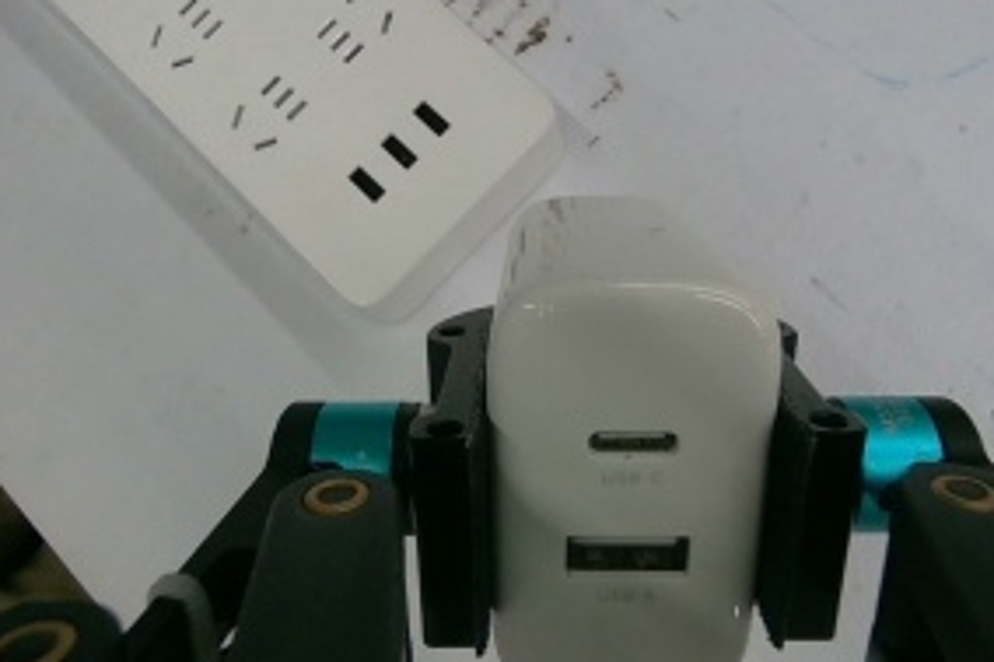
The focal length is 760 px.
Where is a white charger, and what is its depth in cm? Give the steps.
Pixel: (635, 352)
Endpoints: (495, 446), (768, 446)
Span in pixels = 768 − 495 = 273 px
Real span ≈ 3.0 cm
Depth = focal length × real span / span in pixels = 760 × 3.0 / 273 = 8.4 cm
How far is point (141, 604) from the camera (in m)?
0.247
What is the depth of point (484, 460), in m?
0.084
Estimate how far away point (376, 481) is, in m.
0.074
